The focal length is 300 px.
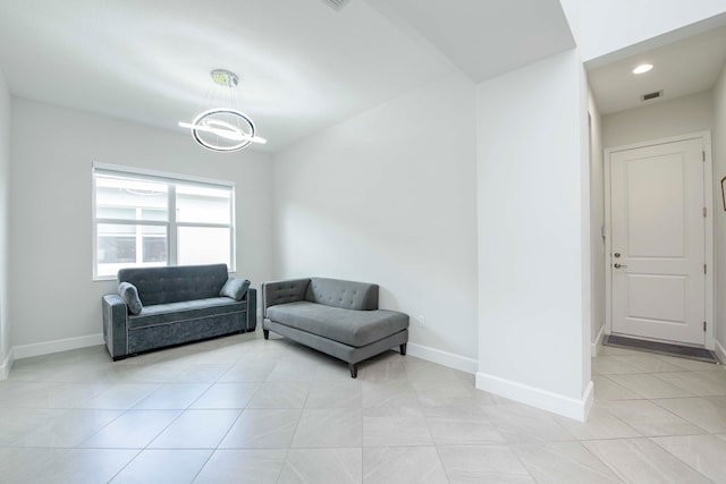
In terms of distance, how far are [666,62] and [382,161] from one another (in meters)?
2.68

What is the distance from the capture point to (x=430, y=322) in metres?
3.16

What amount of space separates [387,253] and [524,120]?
191 centimetres

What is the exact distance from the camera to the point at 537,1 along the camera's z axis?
164 cm

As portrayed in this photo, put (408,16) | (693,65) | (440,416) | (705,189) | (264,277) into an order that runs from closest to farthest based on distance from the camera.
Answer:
(408,16)
(440,416)
(693,65)
(705,189)
(264,277)

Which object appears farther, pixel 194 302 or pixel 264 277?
pixel 264 277

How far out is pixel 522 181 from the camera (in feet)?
7.51

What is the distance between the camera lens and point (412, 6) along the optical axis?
168 centimetres

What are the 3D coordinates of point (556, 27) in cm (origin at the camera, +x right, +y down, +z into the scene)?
(119, -131, 186)

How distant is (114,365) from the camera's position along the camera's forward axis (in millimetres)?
3105

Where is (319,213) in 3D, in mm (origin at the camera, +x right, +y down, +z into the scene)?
(-654, -425, 4543)

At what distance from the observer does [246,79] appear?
10.1 ft

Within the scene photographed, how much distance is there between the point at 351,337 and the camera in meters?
2.78

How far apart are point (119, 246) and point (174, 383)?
2457 mm

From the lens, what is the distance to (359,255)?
392cm

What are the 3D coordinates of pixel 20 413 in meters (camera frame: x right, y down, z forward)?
(-2.48, 1.24, 2.20)

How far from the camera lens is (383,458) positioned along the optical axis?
5.64 ft

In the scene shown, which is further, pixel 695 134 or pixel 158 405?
pixel 695 134

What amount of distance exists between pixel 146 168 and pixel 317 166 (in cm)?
234

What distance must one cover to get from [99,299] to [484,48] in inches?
197

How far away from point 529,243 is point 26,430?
3.68 metres

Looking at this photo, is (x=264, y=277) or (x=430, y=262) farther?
(x=264, y=277)

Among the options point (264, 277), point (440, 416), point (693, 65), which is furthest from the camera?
point (264, 277)
